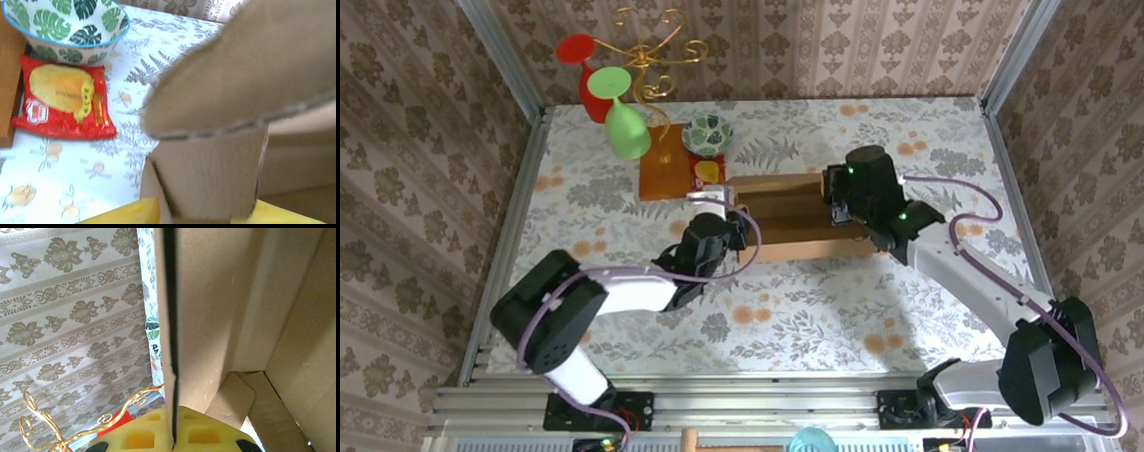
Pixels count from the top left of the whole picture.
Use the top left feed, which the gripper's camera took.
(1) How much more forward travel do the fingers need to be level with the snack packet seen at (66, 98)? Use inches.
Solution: 5.5
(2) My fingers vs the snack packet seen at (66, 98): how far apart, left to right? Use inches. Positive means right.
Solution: -4.7
